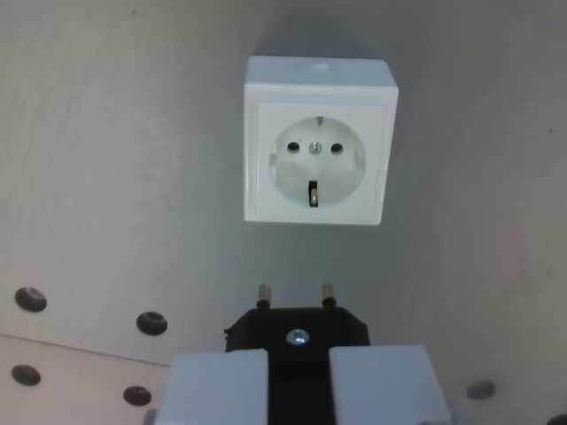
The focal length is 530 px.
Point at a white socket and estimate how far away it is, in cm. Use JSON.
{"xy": [320, 115], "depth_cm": 20.5}
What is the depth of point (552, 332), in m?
0.32
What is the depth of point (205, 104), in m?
0.26
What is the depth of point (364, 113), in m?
0.21
